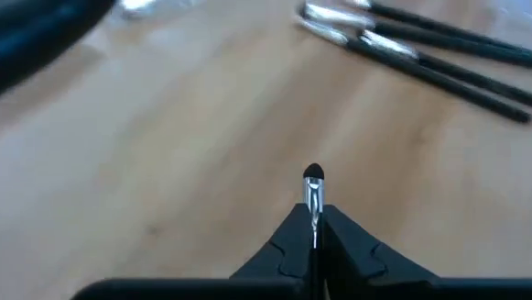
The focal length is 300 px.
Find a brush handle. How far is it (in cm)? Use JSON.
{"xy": [408, 67], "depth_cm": 16.0}
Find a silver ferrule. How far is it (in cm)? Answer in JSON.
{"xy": [375, 40], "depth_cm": 17.0}
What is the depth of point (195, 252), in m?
0.107
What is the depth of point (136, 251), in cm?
10.6
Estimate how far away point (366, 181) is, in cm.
12.4
